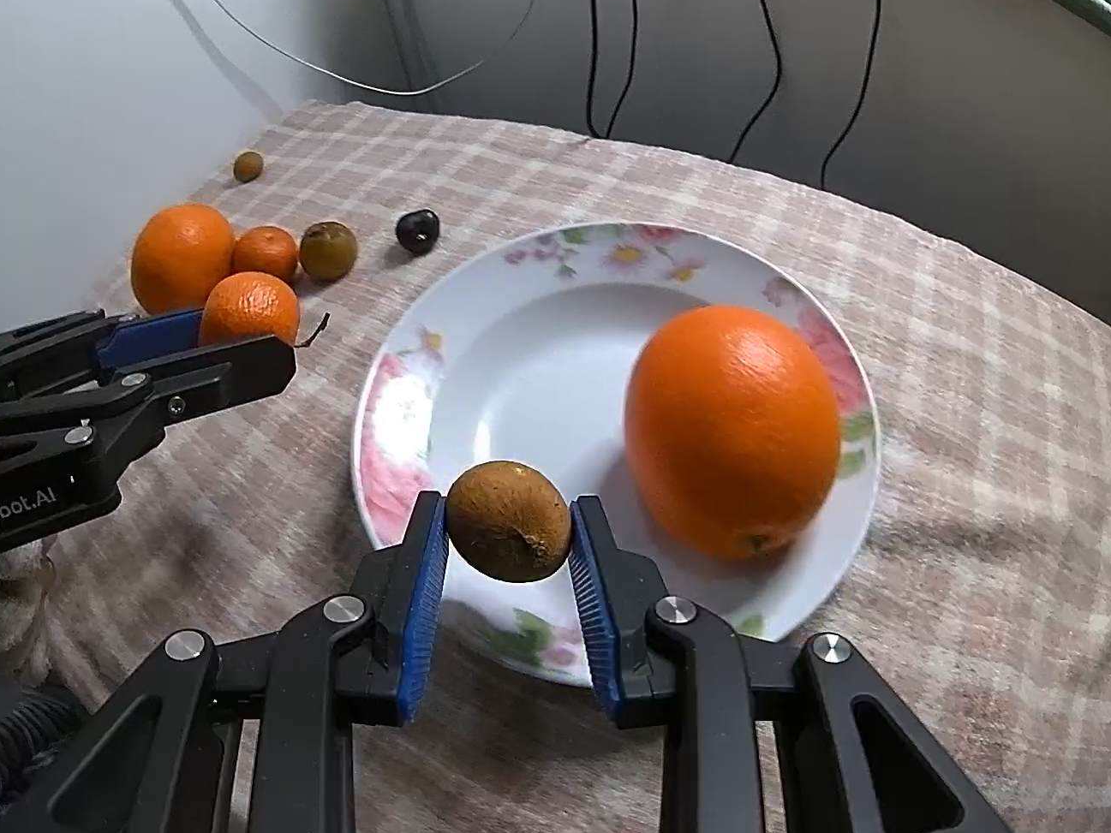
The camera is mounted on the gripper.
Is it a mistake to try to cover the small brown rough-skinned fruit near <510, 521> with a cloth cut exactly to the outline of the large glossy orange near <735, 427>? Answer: no
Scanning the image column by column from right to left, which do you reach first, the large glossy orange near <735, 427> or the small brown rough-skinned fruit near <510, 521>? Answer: the large glossy orange
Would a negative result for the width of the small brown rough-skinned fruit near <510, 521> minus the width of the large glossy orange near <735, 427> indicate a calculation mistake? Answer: no
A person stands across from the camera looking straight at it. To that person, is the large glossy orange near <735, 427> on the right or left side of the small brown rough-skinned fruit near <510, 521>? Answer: left
